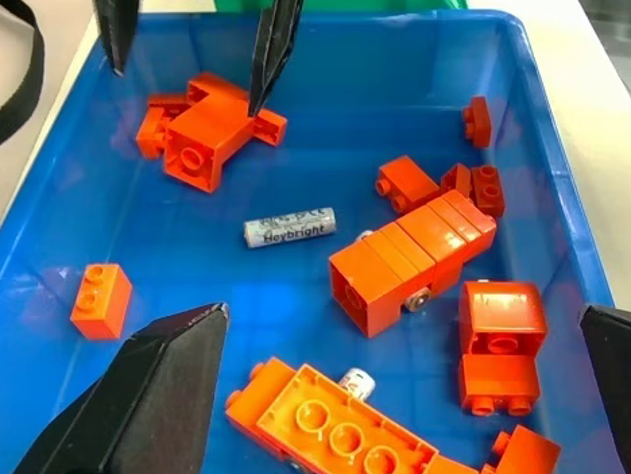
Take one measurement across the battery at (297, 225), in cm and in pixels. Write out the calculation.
True span ≈ 4.4 cm
Edge pixels: (244, 236), (334, 219)
Span in the image = √((334 - 244)² + (236 - 219)²) = 92 px
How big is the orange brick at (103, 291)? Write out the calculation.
True span ≈ 3.3 cm
Edge pixels: (93, 338), (110, 264)
Span in the image = √((110 - 93)² + (338 - 264)²) = 76 px
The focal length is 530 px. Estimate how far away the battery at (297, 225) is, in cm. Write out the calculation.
Depth = focal length · true span / span in the image = 530 · 4.4 / 92 = 25.3 cm
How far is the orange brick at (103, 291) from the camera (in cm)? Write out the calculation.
Depth = focal length · true span / span in the image = 530 · 3.3 / 76 = 23.0 cm
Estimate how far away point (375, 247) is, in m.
0.23
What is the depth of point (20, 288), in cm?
19.7
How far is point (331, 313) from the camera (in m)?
0.24
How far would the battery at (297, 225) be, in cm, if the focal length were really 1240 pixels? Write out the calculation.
Depth = focal length · true span / span in the image = 1240 · 4.4 / 92 = 59.3 cm
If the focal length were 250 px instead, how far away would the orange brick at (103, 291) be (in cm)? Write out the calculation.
Depth = focal length · true span / span in the image = 250 · 3.3 / 76 = 10.9 cm
